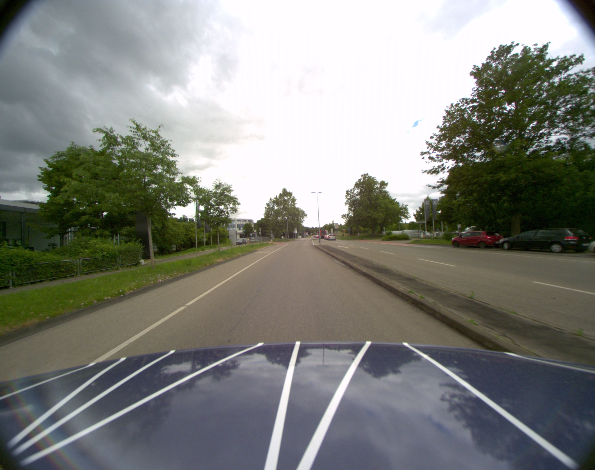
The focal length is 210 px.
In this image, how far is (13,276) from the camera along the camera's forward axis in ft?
28.6

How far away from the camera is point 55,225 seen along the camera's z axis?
695 inches

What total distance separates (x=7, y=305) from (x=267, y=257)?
41.7 feet

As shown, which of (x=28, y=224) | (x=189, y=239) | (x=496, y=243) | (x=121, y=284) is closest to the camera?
(x=121, y=284)

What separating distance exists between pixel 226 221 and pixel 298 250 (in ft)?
28.3

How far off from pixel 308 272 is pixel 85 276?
12.3 meters

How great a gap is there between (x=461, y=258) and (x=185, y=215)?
16.5m

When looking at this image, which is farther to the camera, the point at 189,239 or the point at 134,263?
the point at 189,239

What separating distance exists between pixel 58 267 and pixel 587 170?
3201cm

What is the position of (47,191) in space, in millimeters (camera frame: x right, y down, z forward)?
(-19909, -3620, 16552)

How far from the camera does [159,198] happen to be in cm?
890

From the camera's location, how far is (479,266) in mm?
9933

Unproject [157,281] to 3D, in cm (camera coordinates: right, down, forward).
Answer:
(-522, 163, 773)

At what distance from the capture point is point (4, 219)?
64.4 ft

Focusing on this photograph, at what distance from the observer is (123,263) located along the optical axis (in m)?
14.1

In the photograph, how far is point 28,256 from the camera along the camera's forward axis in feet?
30.4

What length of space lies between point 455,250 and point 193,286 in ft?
67.1

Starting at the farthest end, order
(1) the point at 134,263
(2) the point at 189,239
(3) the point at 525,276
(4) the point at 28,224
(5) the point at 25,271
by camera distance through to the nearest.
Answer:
(2) the point at 189,239, (4) the point at 28,224, (1) the point at 134,263, (5) the point at 25,271, (3) the point at 525,276

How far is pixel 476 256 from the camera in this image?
13.5 m

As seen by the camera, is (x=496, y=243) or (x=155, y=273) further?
(x=496, y=243)

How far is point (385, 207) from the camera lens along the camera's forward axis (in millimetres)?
49201

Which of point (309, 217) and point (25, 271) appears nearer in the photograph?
point (25, 271)

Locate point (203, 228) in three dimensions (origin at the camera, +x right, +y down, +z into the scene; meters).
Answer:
(-15.16, -1.34, 33.41)
